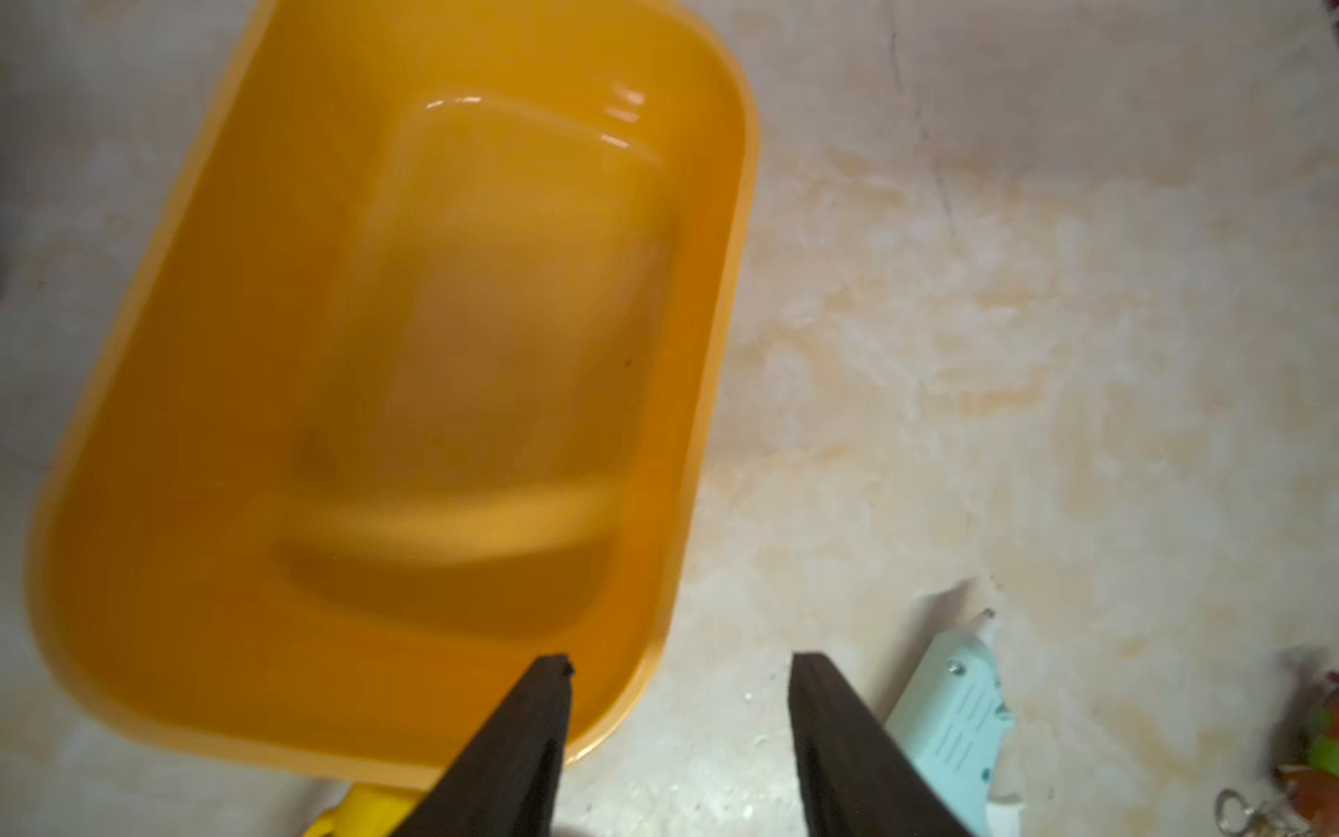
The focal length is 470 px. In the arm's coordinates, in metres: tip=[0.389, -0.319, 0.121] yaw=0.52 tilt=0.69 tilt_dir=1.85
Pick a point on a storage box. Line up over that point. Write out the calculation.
Storage box: pixel (146, 579)
Going straight down, the gripper lands at: (647, 626)
Error right in the picture ≈ -0.145 m
Error up in the picture ≈ 0.014 m
Picture right, in the arm's axes = (cos(yaw), sin(yaw)) = (cos(0.52), sin(0.52)) = (0.868, 0.497)
Picture up, in the arm's axes = (-sin(yaw), cos(yaw)) = (-0.497, 0.868)
Move = error right × picture right + error up × picture up = -0.145 × (0.868, 0.497) + 0.014 × (-0.497, 0.868) = (-0.133, -0.060) m
New position = tip + move = (0.389, -0.319) + (-0.133, -0.060) = (0.256, -0.379) m
Length of the move = √((-0.133)² + (-0.060)²) = 0.146 m
Lined up already (within 0.02 m)? 0.146 ≥ 0.02, so no
